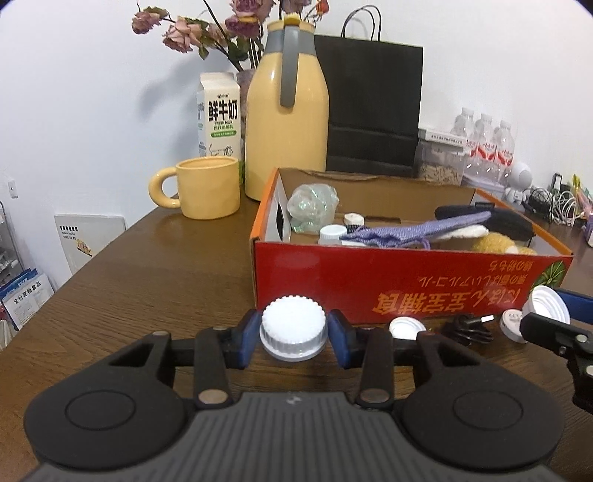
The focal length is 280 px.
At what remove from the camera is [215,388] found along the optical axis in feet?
0.20

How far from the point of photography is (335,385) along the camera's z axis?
158 millimetres

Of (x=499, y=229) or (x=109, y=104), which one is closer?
(x=499, y=229)

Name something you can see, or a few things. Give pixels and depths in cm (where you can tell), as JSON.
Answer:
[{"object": "crumpled clear bag", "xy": [313, 202]}, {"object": "white ribbed cap", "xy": [294, 326], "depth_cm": 13.9}, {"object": "purple cloth pouch", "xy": [415, 228]}, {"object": "black plug adapter", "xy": [469, 326], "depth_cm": 18.1}, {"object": "brown wooden table", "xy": [148, 267], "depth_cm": 26.8}]

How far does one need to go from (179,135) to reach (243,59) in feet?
0.96

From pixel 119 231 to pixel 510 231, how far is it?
1.01m

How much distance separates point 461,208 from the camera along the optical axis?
0.29 metres

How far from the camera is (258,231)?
18.1cm

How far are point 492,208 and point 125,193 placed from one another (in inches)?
35.84

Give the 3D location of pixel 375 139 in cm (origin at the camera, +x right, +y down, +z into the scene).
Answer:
(16.1, -21.8, 50.9)

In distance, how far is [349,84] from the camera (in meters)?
0.47

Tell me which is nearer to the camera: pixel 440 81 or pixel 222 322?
pixel 222 322

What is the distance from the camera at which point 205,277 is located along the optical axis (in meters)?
0.26

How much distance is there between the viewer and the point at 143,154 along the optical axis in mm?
685

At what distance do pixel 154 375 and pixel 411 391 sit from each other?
0.15 metres

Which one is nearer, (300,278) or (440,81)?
(300,278)

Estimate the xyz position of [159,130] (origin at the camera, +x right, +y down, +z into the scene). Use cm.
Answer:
(-37.1, -32.4, 64.9)

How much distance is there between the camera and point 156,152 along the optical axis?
0.68 meters
